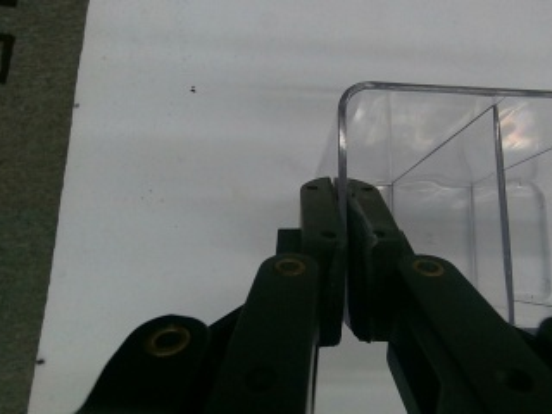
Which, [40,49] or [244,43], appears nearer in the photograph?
[244,43]

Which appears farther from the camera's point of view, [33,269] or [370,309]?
[33,269]

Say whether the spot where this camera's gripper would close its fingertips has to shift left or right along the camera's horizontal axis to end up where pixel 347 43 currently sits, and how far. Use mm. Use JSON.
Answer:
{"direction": "right", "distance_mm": 19}

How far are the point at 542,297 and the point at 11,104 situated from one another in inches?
42.46

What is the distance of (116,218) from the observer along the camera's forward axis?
0.19 meters

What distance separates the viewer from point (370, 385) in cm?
17.6

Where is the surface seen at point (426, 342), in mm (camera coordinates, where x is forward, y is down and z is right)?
(61, 23, 26)

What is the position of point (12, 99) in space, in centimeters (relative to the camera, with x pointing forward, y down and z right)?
(91.4, -24.8, -60.0)

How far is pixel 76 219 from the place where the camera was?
192 millimetres

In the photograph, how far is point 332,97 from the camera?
199mm

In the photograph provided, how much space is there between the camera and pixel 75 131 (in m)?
0.20

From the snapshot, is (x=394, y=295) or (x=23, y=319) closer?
(x=394, y=295)

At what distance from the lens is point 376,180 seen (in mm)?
193

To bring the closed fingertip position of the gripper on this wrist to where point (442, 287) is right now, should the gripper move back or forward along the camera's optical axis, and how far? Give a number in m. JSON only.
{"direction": "back", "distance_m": 0.042}

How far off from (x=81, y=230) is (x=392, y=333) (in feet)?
0.54

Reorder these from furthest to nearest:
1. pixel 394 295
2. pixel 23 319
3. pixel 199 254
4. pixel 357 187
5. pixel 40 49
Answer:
pixel 40 49 → pixel 23 319 → pixel 199 254 → pixel 357 187 → pixel 394 295

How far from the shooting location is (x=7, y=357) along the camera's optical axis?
855 millimetres

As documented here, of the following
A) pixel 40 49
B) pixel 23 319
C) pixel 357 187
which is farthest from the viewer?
pixel 40 49

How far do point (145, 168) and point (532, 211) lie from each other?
0.669ft

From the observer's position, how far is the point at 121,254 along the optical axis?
189 mm

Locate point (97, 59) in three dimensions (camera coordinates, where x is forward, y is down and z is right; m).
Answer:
(0.204, -0.077, -0.093)

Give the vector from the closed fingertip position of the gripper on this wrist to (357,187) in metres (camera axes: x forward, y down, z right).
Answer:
(0.001, -0.008, 0.004)

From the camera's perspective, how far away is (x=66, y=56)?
0.92m

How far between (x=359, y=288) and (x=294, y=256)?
0.02 m

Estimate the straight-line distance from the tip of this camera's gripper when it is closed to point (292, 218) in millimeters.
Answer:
80

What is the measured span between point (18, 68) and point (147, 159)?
947 mm

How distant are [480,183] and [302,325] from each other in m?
0.17
